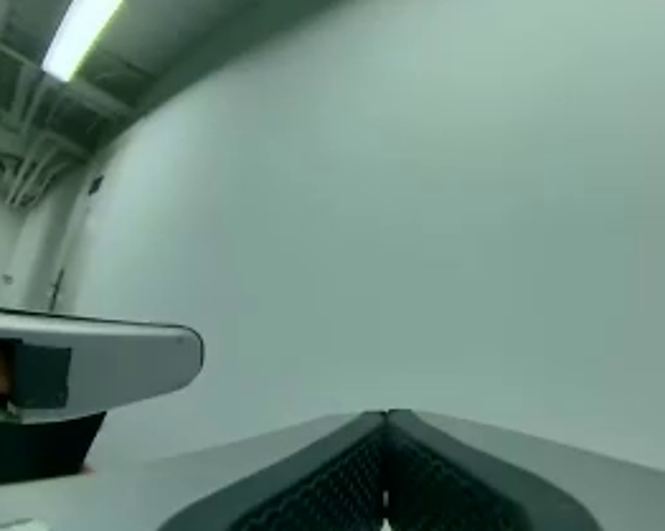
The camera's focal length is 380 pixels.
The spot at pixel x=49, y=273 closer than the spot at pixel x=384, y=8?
No
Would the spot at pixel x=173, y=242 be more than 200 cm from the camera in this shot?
No
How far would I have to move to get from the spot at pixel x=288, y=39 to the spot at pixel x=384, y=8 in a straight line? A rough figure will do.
45 cm
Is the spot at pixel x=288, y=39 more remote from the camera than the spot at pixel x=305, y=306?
Yes
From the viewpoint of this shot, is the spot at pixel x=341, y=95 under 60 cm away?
No
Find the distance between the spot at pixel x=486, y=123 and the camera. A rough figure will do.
61 cm
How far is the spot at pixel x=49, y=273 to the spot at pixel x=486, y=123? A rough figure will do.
359 cm
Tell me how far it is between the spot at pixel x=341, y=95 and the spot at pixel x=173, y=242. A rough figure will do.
78 cm
